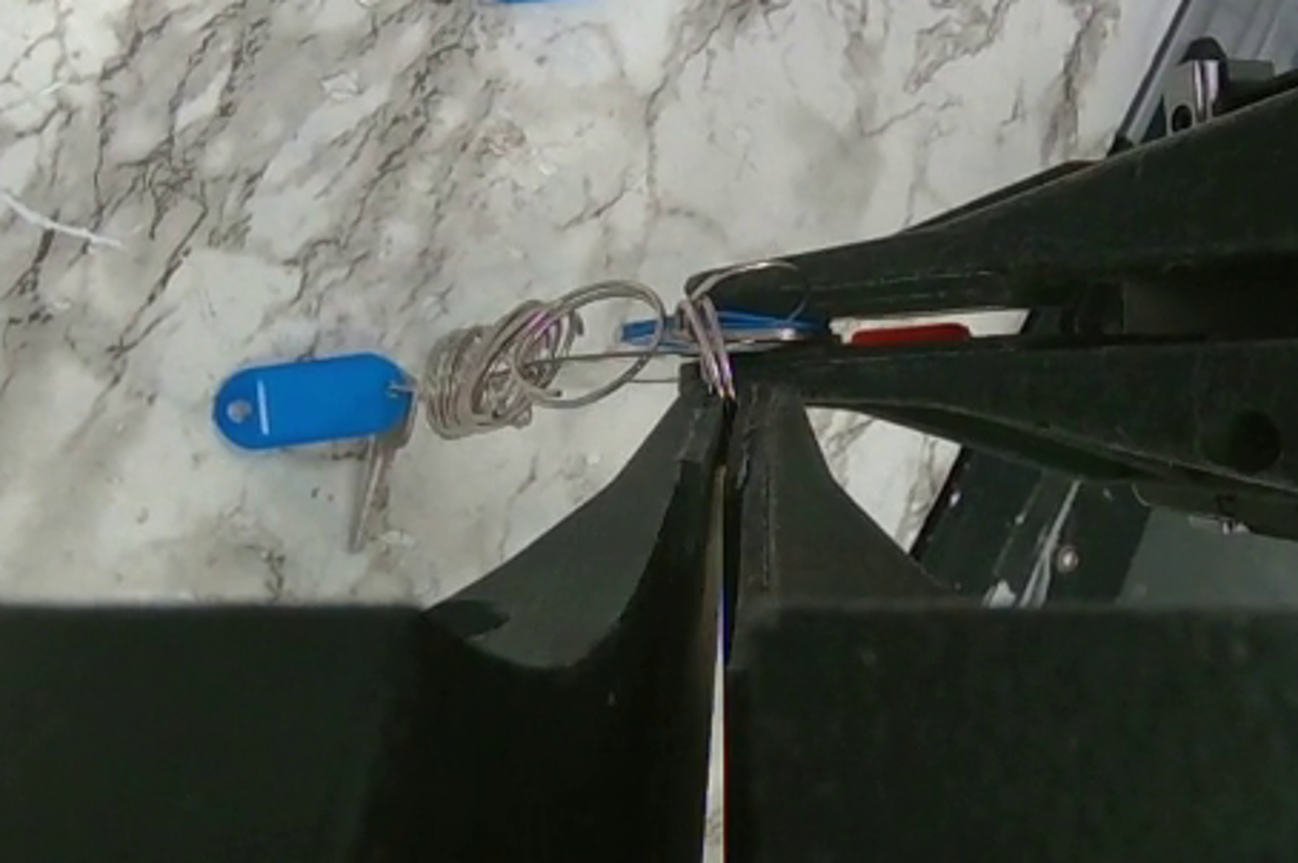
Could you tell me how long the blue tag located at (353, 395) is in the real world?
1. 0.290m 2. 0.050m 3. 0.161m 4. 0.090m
2
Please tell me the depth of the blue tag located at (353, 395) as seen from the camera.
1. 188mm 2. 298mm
2
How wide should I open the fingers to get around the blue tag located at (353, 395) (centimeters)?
2.1cm
